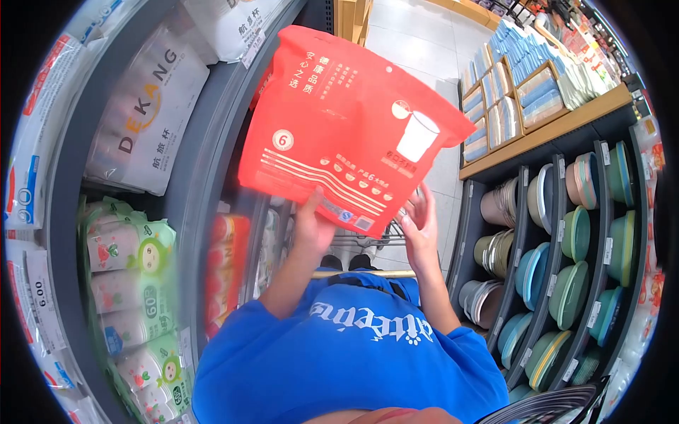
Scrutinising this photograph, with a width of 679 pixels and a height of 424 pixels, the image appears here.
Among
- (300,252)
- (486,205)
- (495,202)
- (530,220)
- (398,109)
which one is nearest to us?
(398,109)

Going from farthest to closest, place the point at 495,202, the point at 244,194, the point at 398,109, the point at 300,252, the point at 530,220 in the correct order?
the point at 495,202 > the point at 530,220 > the point at 244,194 > the point at 300,252 > the point at 398,109

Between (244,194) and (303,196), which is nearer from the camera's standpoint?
(303,196)

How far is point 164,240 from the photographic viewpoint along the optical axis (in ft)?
0.960

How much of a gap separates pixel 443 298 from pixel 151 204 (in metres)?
0.632

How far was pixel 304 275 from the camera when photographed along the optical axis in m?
0.405

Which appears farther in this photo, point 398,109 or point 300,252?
point 300,252

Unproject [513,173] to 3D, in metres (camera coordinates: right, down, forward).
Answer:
(1.175, -0.312, 1.082)

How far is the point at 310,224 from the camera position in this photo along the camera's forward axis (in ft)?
1.215

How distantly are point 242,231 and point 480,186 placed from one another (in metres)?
1.760

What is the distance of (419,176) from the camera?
326 mm

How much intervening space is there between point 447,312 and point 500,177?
1.379m

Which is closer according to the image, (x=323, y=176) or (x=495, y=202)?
(x=323, y=176)

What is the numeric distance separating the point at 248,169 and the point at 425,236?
315mm

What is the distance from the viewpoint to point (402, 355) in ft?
0.851

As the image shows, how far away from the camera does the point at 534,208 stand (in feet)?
2.858

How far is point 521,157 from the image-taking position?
94.2 cm

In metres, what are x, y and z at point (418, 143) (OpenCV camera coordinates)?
(0.120, -0.114, 0.294)

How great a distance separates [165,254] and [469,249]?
187.8cm

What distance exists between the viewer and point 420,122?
0.914ft

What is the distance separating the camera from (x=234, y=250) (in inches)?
21.25

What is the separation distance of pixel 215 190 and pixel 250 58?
0.276 m

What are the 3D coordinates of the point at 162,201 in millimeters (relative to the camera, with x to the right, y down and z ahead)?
(-358, -38, 336)
